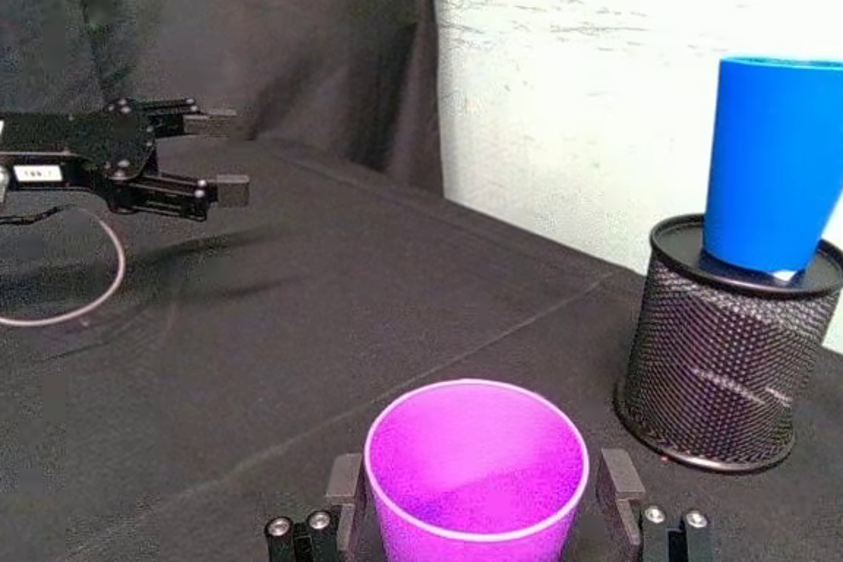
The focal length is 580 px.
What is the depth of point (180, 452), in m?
0.271
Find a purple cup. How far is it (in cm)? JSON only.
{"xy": [477, 467], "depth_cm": 17.5}
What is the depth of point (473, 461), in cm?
17.4
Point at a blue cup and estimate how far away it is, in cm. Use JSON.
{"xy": [796, 120], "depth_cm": 20.9}
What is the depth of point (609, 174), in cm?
76.9
